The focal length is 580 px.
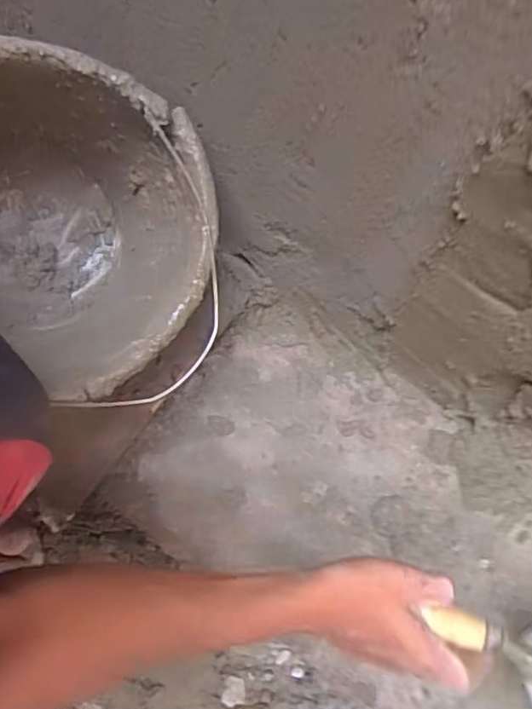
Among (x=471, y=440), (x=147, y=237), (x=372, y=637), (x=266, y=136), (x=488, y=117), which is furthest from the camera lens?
(x=471, y=440)

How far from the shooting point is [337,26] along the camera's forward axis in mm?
342

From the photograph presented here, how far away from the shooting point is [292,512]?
2.022ft

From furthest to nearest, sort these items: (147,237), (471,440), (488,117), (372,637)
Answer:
(471,440) > (147,237) > (372,637) > (488,117)

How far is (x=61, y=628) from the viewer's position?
38.4 centimetres

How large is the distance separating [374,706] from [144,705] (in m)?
0.226

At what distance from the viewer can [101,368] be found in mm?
489

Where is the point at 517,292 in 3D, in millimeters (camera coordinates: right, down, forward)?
(187, -48, 447)

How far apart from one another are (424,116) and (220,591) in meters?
0.348

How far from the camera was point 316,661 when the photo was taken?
0.580m

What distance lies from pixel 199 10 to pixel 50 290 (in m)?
0.352

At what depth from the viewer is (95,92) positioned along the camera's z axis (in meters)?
0.460

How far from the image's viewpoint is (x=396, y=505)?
634 mm

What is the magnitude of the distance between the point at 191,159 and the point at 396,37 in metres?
0.211

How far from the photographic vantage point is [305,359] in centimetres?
68.4

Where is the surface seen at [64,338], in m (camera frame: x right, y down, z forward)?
(-0.214, -0.018, 0.590)

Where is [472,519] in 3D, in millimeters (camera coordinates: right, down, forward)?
(214, 170, 636)

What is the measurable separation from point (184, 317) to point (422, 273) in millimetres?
206

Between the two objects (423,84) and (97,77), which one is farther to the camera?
(97,77)

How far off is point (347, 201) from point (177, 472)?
336mm

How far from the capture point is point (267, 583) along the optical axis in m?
0.426

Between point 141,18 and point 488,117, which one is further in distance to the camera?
point 141,18

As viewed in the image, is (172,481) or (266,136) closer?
(266,136)
